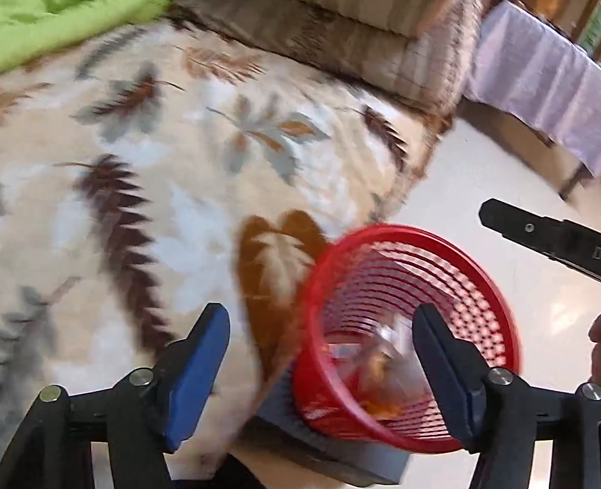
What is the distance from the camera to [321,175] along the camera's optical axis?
351 mm

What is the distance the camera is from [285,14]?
0.517 meters

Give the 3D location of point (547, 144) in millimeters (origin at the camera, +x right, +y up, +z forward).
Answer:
(1829, 717, 1940)

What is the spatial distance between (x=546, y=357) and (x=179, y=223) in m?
1.101

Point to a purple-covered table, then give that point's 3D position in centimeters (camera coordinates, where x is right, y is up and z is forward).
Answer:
(549, 86), at (126.2, 78.9, 123.2)

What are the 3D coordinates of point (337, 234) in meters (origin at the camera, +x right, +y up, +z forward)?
(0.034, 0.010, 0.319)

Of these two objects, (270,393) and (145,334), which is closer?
(145,334)

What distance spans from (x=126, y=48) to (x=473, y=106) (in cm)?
215.6

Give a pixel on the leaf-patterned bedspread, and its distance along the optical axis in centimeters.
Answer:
[104, 185], 26.1 centimeters

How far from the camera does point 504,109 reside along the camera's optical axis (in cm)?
147.0

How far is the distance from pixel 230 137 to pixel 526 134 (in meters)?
2.436

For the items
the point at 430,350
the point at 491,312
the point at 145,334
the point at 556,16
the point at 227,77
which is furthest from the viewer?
the point at 556,16

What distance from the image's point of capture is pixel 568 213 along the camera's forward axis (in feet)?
4.718

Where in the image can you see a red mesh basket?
(483, 311)

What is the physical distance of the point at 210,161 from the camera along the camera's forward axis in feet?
1.026

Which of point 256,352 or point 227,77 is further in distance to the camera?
point 227,77

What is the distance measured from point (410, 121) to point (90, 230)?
476 millimetres

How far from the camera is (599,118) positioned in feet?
3.801

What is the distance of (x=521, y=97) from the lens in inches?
53.75

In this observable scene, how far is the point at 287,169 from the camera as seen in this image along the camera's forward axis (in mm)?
339
